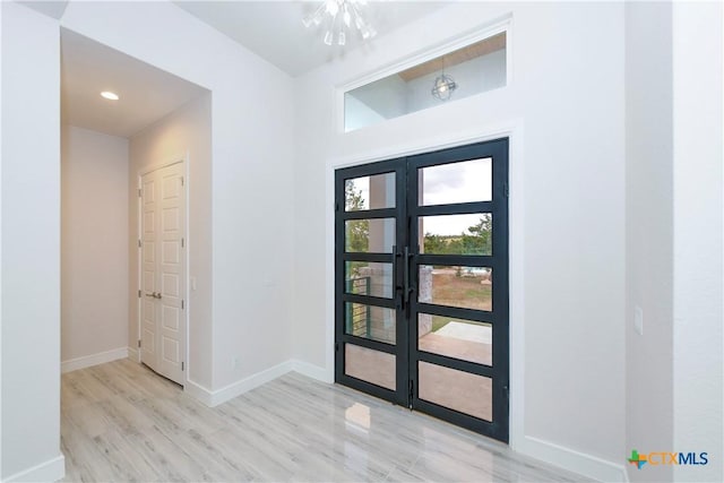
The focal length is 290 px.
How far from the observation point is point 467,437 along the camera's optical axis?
2244mm

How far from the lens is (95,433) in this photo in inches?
90.7

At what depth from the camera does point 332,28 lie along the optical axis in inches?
98.7

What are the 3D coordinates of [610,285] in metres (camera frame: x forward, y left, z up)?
(1.80, -1.52, -0.27)

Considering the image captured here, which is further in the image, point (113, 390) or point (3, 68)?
point (113, 390)

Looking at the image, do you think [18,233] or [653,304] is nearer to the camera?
[653,304]

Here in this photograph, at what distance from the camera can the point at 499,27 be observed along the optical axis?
2.25 meters

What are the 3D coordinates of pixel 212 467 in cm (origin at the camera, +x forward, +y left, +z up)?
(196, 100, -151)

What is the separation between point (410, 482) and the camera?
6.00 feet

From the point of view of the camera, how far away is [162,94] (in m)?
2.80

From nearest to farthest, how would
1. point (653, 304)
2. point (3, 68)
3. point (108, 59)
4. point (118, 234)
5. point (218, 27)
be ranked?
point (653, 304) < point (3, 68) < point (108, 59) < point (218, 27) < point (118, 234)

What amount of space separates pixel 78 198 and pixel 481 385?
4.89 meters

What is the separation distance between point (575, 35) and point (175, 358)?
4408mm

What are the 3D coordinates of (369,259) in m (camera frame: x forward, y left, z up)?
(2.92, -0.07, -0.18)

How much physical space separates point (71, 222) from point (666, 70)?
17.3ft

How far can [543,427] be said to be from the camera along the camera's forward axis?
1998 mm

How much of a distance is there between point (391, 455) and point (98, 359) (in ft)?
12.6

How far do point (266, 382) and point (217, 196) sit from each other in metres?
2.01

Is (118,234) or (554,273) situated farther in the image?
(118,234)

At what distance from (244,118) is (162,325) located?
2474 millimetres

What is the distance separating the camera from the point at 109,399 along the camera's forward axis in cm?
281

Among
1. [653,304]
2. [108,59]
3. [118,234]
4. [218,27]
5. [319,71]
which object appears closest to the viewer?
[653,304]

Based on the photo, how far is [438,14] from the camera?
2463 millimetres
